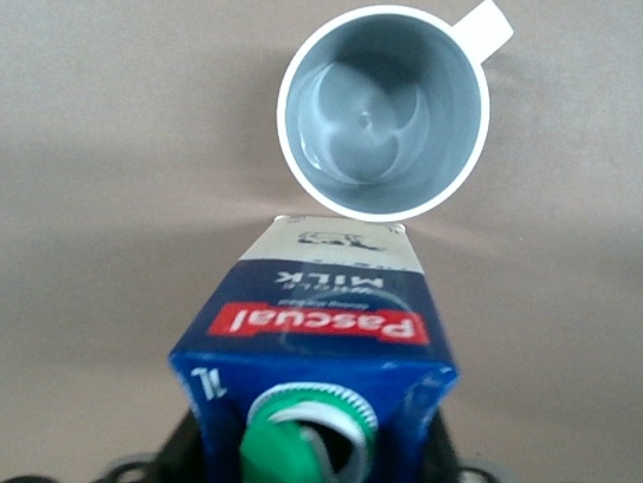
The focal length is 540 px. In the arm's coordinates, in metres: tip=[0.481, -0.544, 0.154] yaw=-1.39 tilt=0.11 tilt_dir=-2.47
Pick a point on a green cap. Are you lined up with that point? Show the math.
Green cap: at (285, 474)
Where the gripper would land: (316, 446)
Offset right in the picture ≈ -0.006 m
Offset up in the picture ≈ 0.024 m (measured in the arm's xy plane; from this camera angle, the point appears below the landing spot)
Picture right, in the arm's axes = (cos(yaw), sin(yaw)) = (cos(-1.39), sin(-1.39)) = (0.180, -0.984)
Picture up, in the arm's axes = (-sin(yaw), cos(yaw)) = (0.984, 0.180)
Move = offset right × picture right + offset up × picture up = -0.006 × (0.180, -0.984) + 0.024 × (0.984, 0.180) = (0.023, 0.010) m
Goal = tip + move = (0.481, -0.544) + (0.023, 0.010) = (0.504, -0.534) m
Length of the move = √(0.023² + 0.010²) = 0.025 m
Lined up (within 0.02 m)? 0.025 ≥ 0.02, so no
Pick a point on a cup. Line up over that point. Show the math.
Cup: at (383, 112)
Where the gripper would land: (316, 446)
Offset right in the picture ≈ 0.039 m
Offset up in the picture ≈ 0.108 m
Picture right, in the arm's axes = (cos(yaw), sin(yaw)) = (cos(-1.39), sin(-1.39)) = (0.180, -0.984)
Picture up, in the arm's axes = (-sin(yaw), cos(yaw)) = (0.984, 0.180)
Move = offset right × picture right + offset up × picture up = 0.039 × (0.180, -0.984) + 0.108 × (0.984, 0.180) = (0.113, -0.019) m
Goal = tip + move = (0.481, -0.544) + (0.113, -0.019) = (0.594, -0.563) m
Length of the move = √(0.113² + (-0.019)²) = 0.115 m
Lined up before moving (within 0.02 m)? 0.115 ≥ 0.02, so no
